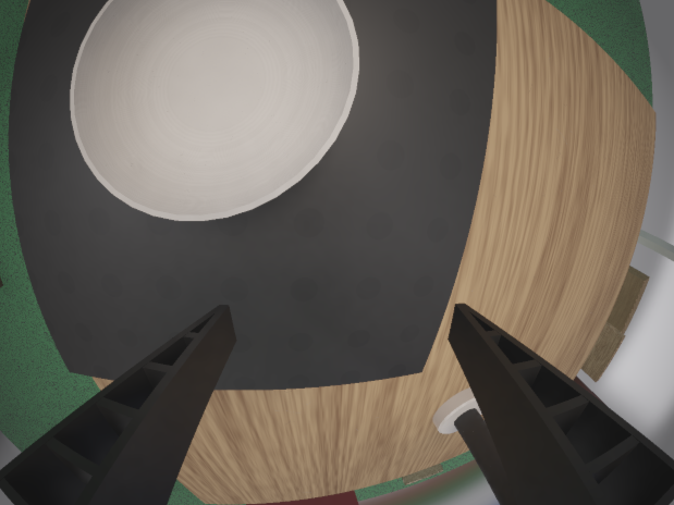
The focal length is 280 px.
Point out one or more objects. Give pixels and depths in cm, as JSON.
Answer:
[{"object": "bowl", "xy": [211, 96], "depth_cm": 13.5}]

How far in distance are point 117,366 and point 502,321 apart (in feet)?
1.388

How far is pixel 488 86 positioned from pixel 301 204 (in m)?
0.178

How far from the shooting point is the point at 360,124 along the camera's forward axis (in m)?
0.167

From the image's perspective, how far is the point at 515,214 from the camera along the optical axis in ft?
0.759

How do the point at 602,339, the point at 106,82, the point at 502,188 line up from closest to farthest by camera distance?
1. the point at 106,82
2. the point at 502,188
3. the point at 602,339

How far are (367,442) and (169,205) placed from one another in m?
0.380

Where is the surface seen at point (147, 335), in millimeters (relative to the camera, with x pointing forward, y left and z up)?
(188, 158, -69)

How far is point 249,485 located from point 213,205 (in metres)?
0.464

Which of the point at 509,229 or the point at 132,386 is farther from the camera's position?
the point at 509,229

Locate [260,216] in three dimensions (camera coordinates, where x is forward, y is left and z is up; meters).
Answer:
(0.176, 0.050, 0.024)

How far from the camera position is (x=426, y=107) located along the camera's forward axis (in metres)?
0.171

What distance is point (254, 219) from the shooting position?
0.576 feet

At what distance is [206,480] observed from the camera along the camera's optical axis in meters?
0.304

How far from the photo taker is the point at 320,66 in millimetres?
129

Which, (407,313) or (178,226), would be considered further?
(407,313)

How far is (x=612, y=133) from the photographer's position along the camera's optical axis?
23.1 cm

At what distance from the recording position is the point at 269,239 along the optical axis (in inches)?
7.23
